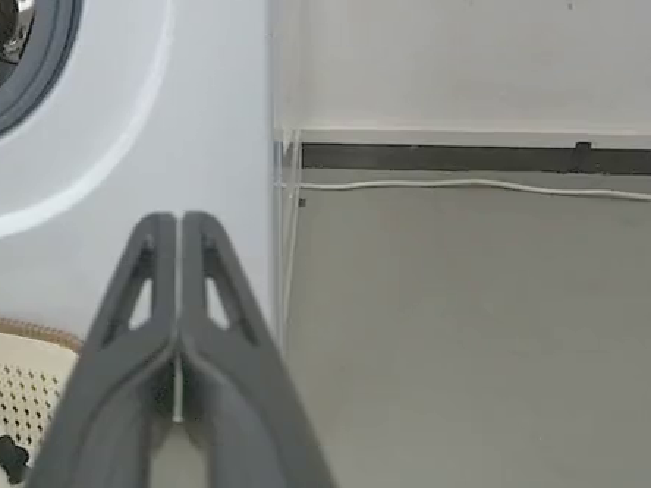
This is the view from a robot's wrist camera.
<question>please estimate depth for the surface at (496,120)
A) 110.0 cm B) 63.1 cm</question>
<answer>A)</answer>
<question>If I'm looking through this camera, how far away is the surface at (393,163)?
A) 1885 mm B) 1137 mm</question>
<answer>B)</answer>
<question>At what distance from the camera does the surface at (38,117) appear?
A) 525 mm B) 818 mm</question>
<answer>A)</answer>
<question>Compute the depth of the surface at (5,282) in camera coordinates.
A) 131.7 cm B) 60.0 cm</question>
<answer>B)</answer>
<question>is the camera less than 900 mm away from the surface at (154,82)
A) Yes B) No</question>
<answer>A)</answer>
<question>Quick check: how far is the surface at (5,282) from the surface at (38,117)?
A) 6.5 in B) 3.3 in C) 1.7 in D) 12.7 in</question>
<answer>A)</answer>
